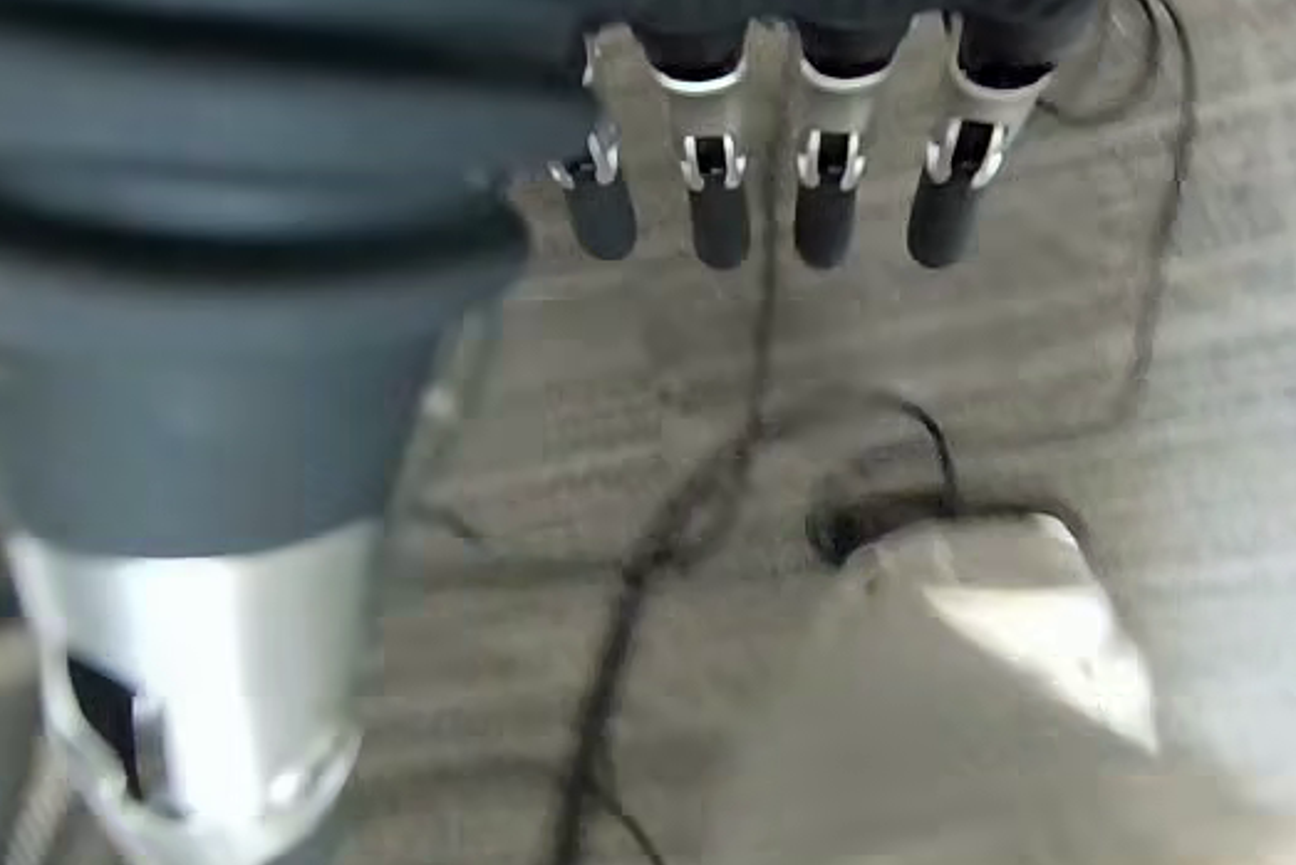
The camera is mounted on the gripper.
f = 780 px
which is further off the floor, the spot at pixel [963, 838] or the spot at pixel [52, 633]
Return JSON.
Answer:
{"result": "spot at pixel [52, 633]"}
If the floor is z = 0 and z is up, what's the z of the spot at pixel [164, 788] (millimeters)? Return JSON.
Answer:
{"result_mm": 538}
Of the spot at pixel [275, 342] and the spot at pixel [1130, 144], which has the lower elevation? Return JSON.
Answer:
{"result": "spot at pixel [1130, 144]"}
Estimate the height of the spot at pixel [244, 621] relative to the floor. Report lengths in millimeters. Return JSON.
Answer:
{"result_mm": 542}
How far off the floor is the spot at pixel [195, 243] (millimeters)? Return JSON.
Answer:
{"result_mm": 556}
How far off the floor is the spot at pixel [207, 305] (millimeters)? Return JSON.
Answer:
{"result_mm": 556}
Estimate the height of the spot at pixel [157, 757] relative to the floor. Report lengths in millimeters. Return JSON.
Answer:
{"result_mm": 541}
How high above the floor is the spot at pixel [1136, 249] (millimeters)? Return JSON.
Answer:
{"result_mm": 0}
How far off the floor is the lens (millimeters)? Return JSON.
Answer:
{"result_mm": 600}
